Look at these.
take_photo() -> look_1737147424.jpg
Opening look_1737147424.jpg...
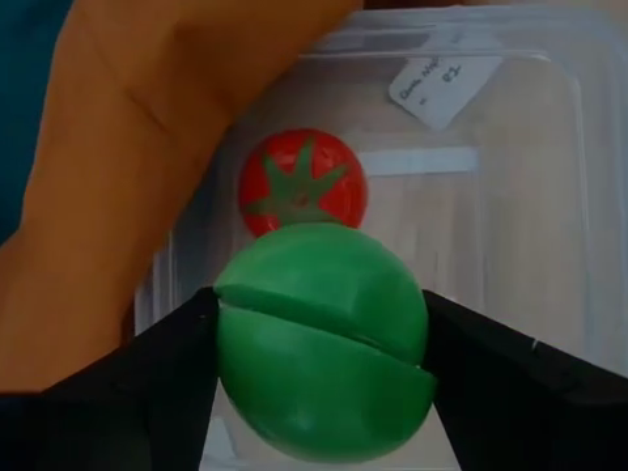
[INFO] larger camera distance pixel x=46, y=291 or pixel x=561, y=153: Pixel x=561, y=153
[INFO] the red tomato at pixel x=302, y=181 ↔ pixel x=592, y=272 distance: 15.6 centimetres
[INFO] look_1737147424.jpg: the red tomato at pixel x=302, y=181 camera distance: 16.3 centimetres
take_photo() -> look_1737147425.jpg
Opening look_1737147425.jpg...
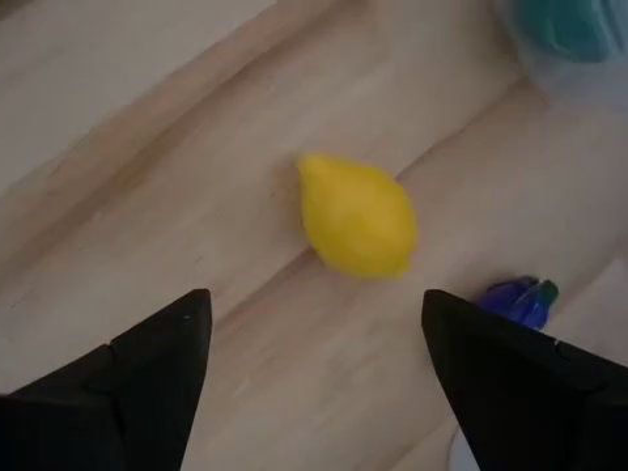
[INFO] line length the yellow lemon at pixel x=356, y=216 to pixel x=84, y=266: 11.0 centimetres
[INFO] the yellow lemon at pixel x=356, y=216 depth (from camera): 16.8 centimetres
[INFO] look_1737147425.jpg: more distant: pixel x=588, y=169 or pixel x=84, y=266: Pixel x=588, y=169
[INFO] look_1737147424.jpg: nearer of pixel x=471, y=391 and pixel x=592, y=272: Pixel x=471, y=391
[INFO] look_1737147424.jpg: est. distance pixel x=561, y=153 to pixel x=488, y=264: 6.7 centimetres
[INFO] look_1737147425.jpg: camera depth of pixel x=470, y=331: 8.7 centimetres
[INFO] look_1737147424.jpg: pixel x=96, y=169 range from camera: 13.9 centimetres
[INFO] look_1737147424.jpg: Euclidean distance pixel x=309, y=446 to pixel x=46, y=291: 14.5 centimetres
